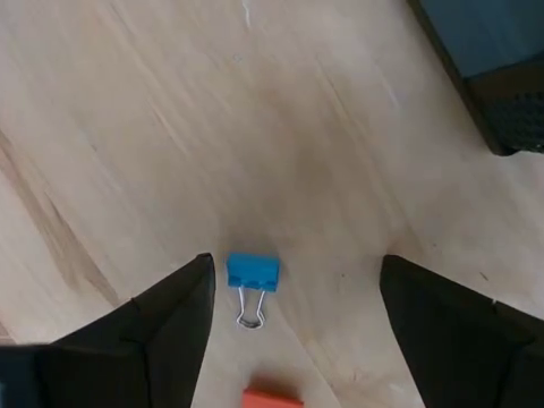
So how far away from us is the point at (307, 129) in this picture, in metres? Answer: approximately 0.101 metres
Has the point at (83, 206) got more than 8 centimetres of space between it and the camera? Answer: yes
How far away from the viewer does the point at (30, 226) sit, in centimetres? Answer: approximately 11.9 centimetres
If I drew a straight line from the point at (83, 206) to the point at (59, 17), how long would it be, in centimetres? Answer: approximately 5.5 centimetres
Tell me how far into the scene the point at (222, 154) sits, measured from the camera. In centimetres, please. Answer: approximately 10.6 centimetres
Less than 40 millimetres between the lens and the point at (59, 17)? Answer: no
